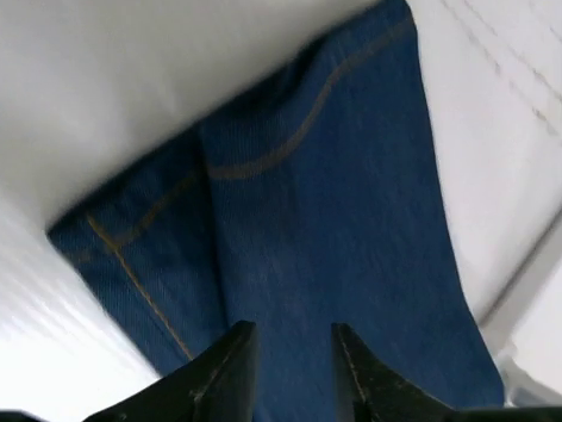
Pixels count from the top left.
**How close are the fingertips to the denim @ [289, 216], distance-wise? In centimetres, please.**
6.2cm

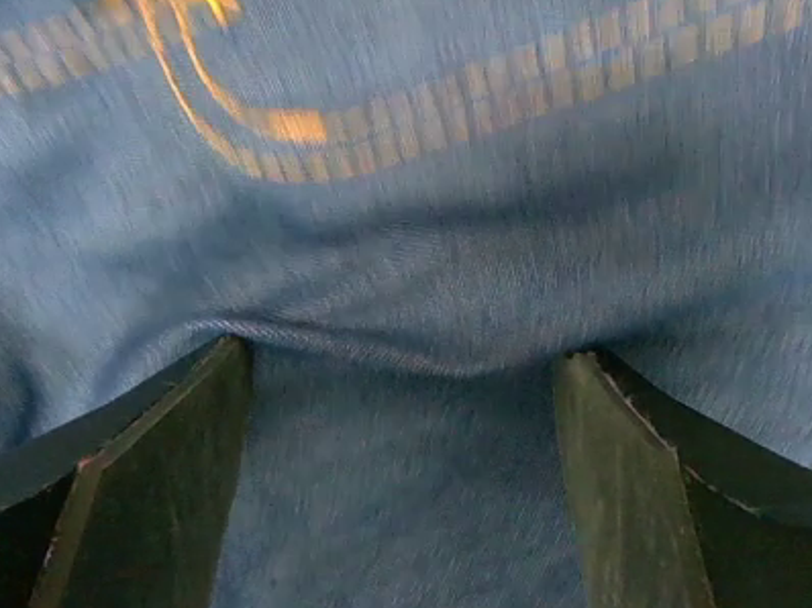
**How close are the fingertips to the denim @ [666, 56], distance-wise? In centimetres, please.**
6.9cm

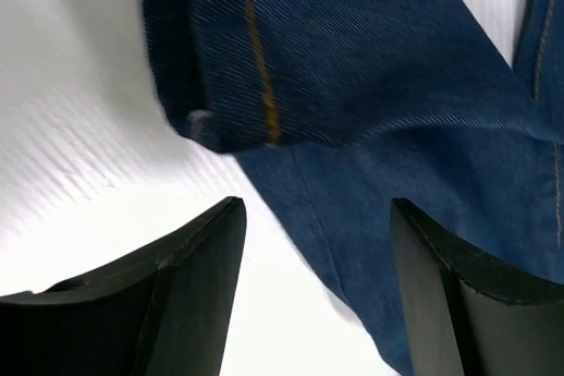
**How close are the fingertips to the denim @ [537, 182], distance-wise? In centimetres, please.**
14.4cm

